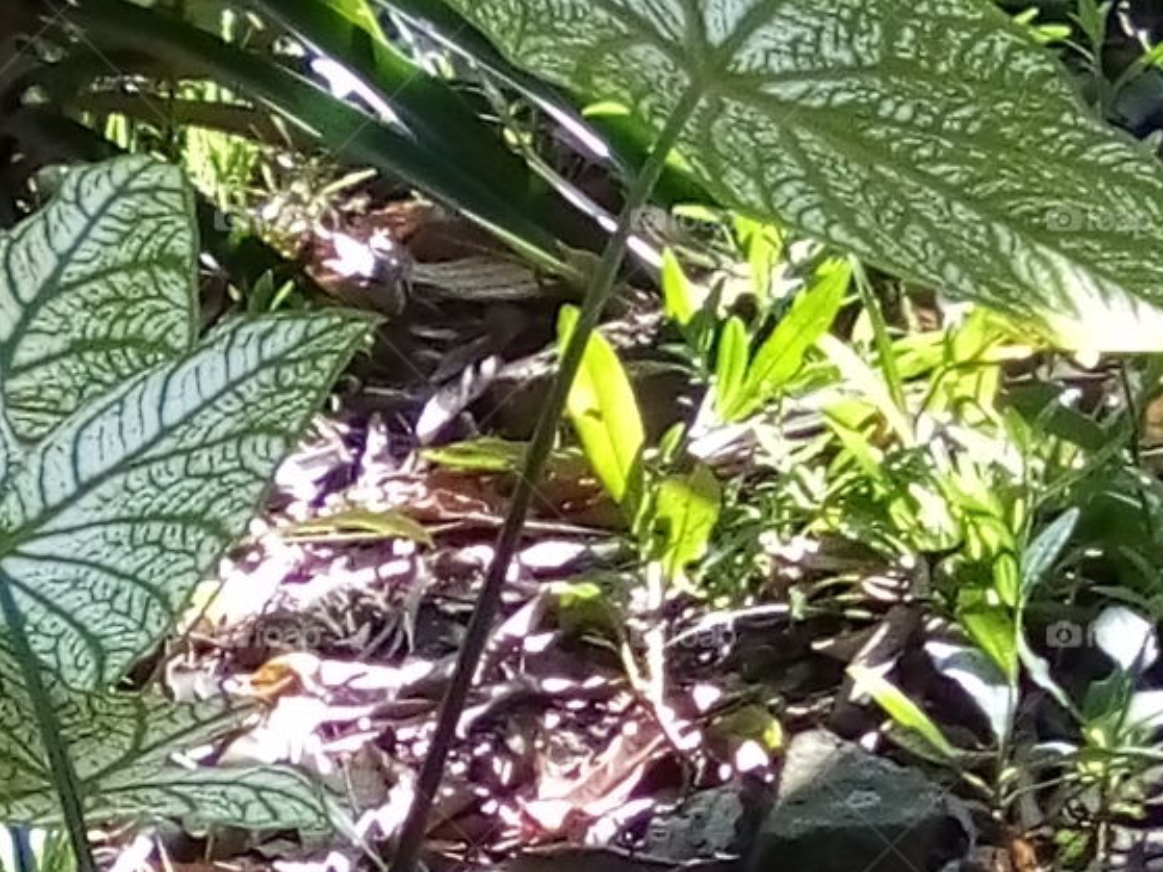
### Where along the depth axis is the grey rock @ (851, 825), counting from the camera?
137 centimetres

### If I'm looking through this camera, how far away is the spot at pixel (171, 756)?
96 centimetres

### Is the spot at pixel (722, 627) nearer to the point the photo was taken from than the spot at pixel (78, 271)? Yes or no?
no

